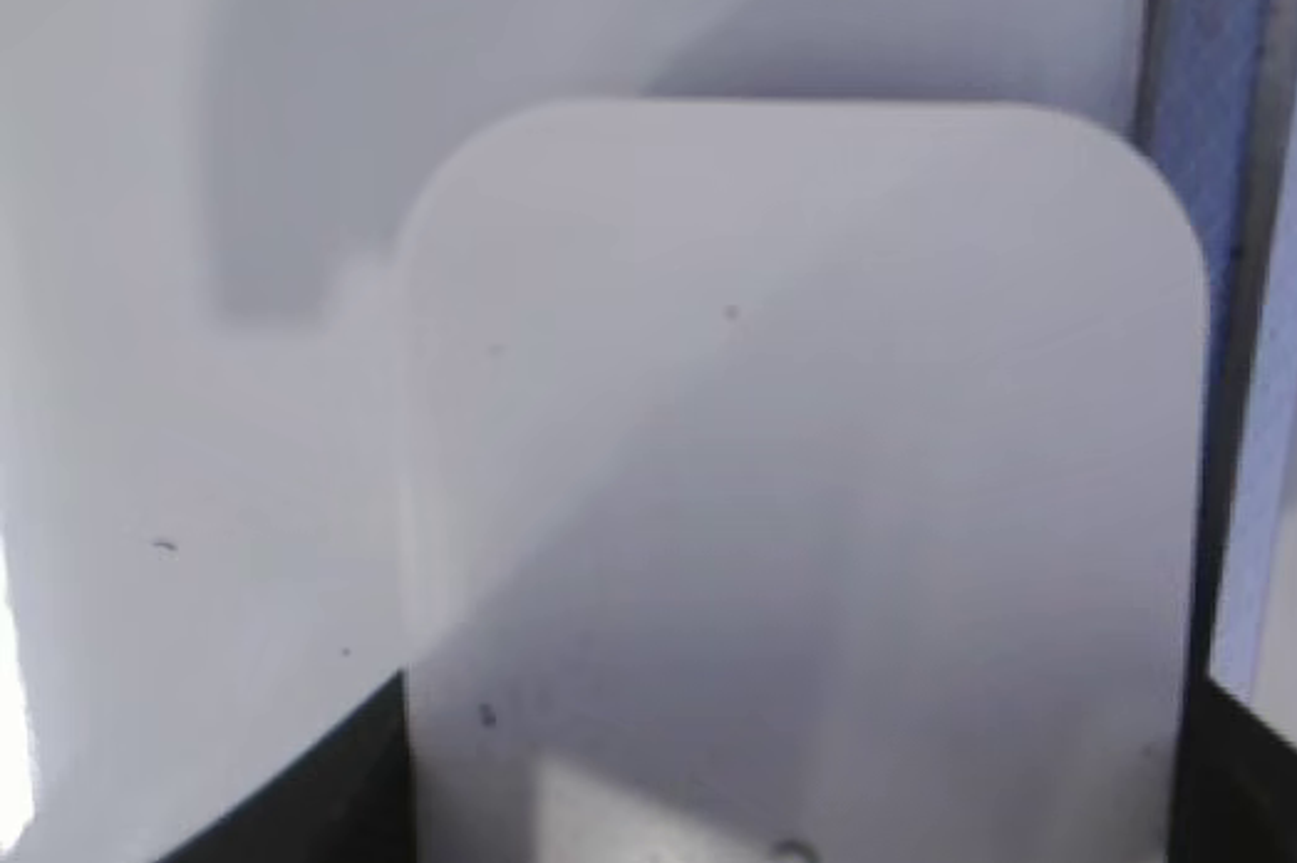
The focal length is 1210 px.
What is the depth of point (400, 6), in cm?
11.4
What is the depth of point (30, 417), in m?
0.125
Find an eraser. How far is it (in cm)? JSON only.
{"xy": [809, 579], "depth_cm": 9.6}
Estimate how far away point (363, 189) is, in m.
0.119
